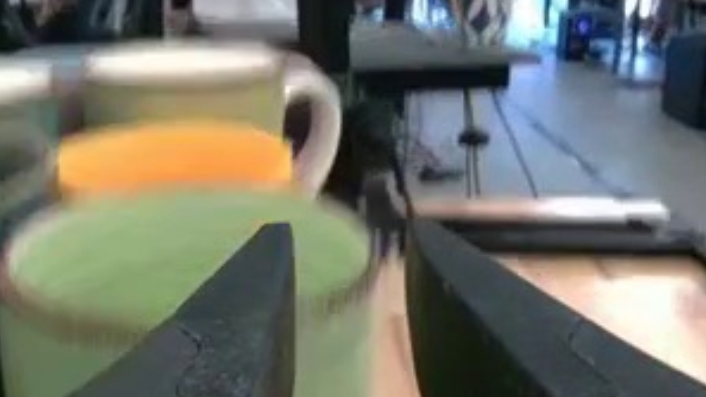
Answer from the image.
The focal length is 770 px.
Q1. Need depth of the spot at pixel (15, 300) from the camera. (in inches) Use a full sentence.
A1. The spot at pixel (15, 300) sits 5.8 in from the camera.

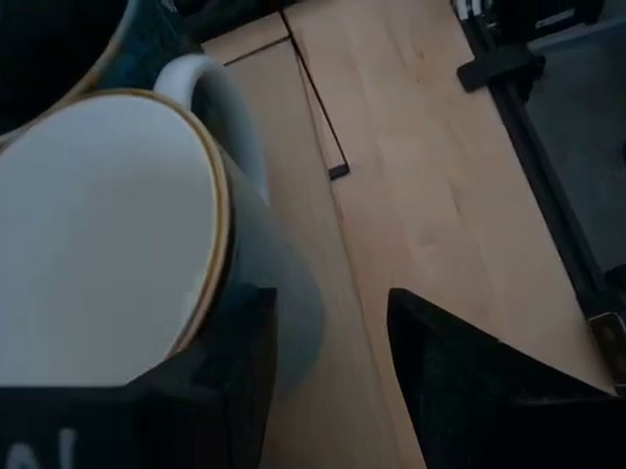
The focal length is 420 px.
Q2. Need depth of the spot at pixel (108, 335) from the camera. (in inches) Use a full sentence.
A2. The spot at pixel (108, 335) sits 3.6 in from the camera.

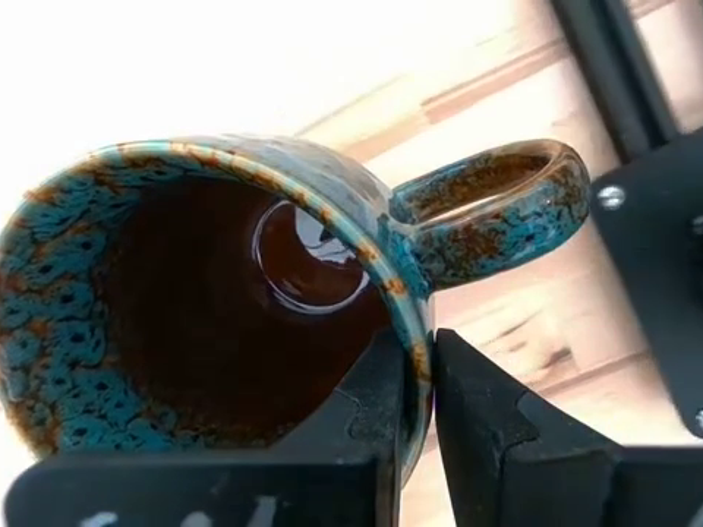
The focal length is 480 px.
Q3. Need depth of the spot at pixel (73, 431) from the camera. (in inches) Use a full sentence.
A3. The spot at pixel (73, 431) sits 4.8 in from the camera.

